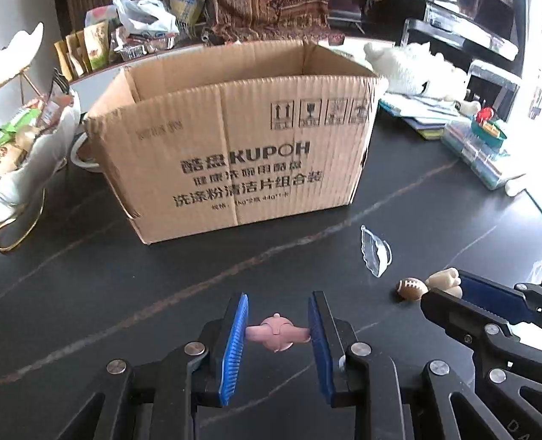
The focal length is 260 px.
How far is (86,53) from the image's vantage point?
0.913 m

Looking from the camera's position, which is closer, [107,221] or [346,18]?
[107,221]

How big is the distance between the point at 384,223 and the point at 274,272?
13.6cm

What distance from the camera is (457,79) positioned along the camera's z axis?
16.22 inches

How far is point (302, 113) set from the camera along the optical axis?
0.185 meters

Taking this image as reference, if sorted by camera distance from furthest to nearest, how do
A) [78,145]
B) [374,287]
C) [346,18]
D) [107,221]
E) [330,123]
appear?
[346,18], [78,145], [107,221], [374,287], [330,123]

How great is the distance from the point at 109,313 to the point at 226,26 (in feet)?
4.915

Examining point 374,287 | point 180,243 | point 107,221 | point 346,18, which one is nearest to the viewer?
point 374,287

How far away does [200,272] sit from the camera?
24.2 cm

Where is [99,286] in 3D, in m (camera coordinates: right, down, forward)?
(-0.183, 0.068, 0.229)

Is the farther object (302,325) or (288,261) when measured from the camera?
(288,261)

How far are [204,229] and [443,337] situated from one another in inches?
10.23

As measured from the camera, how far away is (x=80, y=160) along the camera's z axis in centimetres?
34.3

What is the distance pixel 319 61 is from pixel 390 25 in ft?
4.909

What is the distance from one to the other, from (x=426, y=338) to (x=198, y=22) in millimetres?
1592

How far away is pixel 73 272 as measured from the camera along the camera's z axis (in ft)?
0.781

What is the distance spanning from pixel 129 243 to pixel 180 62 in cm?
21.3

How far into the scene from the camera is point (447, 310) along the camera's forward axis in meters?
0.106

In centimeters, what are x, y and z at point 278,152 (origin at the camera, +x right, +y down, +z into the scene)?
(0.6, -5.5, 21.0)

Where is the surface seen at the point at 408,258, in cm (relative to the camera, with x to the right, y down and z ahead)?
(14.4, 4.0, 24.6)

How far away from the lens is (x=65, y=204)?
0.310 m

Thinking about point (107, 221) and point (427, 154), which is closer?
point (107, 221)

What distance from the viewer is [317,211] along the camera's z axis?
0.288 metres
